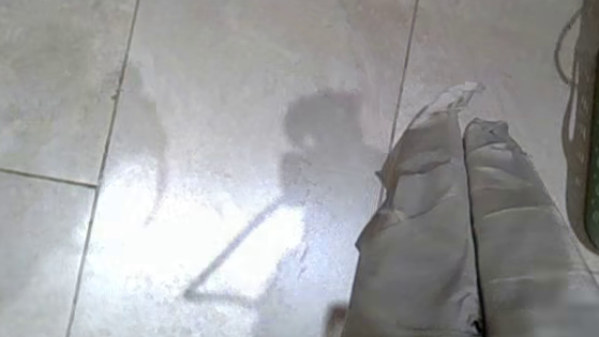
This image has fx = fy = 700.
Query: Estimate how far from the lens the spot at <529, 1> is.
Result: 94.3 cm
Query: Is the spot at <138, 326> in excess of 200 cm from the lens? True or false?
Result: false
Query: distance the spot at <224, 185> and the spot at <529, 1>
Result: 48.9 cm
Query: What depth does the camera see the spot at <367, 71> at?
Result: 91.2 cm
